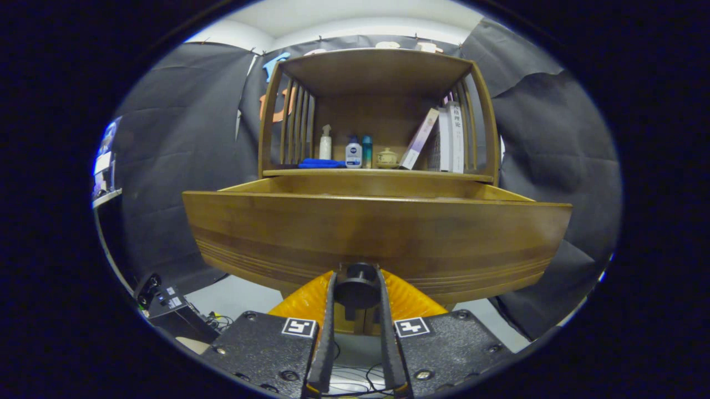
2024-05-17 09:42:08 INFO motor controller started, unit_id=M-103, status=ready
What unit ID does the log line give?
M-103
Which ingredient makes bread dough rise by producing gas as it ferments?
Yeast
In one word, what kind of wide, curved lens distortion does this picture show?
Fisheye
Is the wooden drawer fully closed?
No, it's pulled open
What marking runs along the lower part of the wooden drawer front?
Thin horizontal lines
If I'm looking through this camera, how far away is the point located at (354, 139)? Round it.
63 centimetres.
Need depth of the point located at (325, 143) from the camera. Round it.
64 centimetres.
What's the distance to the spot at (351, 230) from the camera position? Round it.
14 centimetres.
